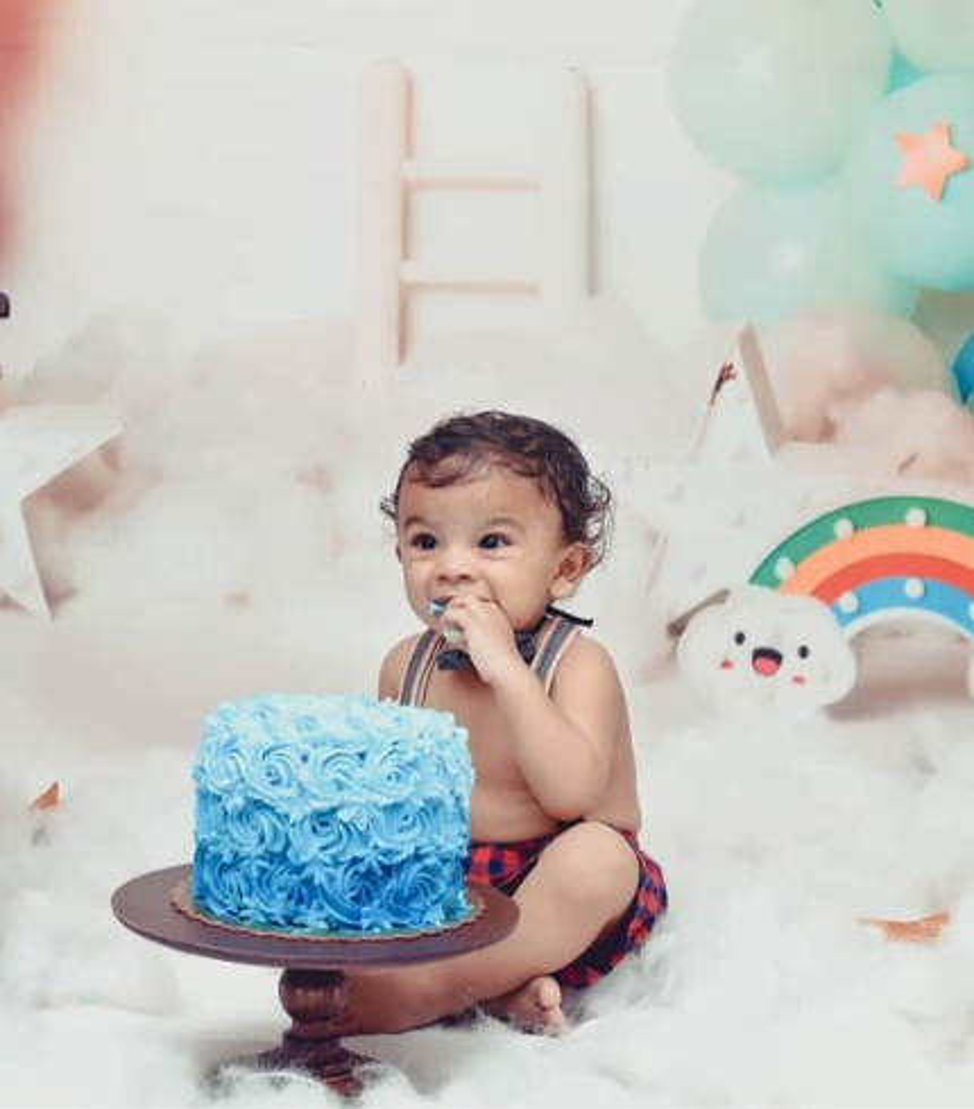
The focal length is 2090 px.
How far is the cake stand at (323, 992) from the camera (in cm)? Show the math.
Endpoints: (110, 898), (515, 926)
Actual size ≈ 31.0 cm
Apparent size = √((515 - 110)² + (926 - 898)²) = 406 px
Depth = focal length · actual size / apparent size = 2090 · 31.0 / 406 = 159.6 cm
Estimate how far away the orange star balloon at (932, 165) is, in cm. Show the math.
Endpoints: (937, 120), (937, 202)
Actual size ≈ 9.9 cm
Apparent size = 202 - 120 = 82 px
Depth = focal length · actual size / apparent size = 2090 · 9.9 / 82 = 252.3 cm
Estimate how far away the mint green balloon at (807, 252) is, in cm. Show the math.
Endpoints: (701, 303), (916, 290)
Actual size ≈ 27.4 cm
Apparent size = √((916 - 701)² + (303 - 290)²) = 215 px
Depth = focal length · actual size / apparent size = 2090 · 27.4 / 215 = 266.4 cm
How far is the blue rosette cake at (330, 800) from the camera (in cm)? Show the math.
Endpoints: (193, 815), (469, 815)
Actual size ≈ 21.1 cm
Apparent size = 469 - 193 = 276 px
Depth = focal length · actual size / apparent size = 2090 · 21.1 / 276 = 159.8 cm
